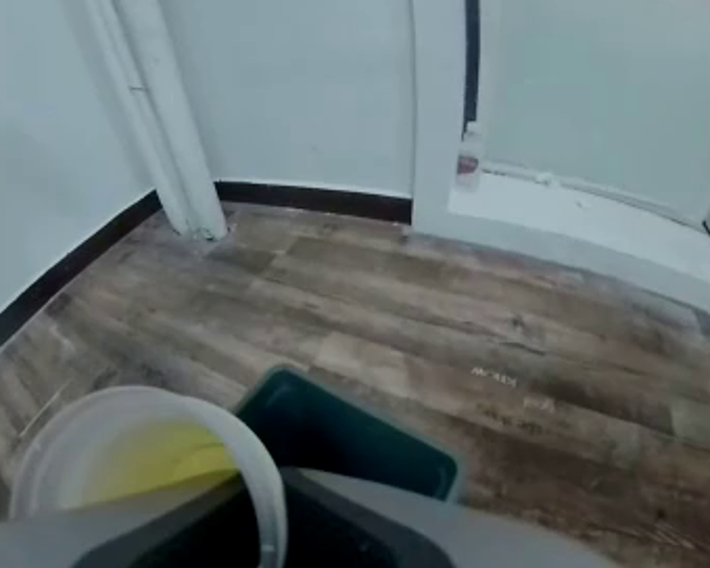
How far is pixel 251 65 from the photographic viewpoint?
0.758m

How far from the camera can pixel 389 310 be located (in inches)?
27.65

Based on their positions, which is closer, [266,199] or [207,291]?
[207,291]

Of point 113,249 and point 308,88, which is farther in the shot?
point 113,249

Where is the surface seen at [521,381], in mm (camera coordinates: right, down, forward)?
(313, 171, 565)

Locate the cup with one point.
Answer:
[136,462]

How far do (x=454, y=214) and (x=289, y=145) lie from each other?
50.7 cm

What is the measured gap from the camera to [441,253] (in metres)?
0.846

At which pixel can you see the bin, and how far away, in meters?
(366,450), 0.256 meters

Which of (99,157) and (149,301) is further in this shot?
(99,157)

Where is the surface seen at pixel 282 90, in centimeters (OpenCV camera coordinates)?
(-17.3, -53.5, 79.1)

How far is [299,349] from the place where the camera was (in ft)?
2.043

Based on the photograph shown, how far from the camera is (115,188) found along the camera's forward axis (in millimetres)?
955

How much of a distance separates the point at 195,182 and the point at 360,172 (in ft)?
1.558

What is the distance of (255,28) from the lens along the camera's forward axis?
26.85 inches

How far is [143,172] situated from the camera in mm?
1058

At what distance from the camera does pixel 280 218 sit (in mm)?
1017

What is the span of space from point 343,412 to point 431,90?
714mm

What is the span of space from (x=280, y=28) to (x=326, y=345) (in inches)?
30.63
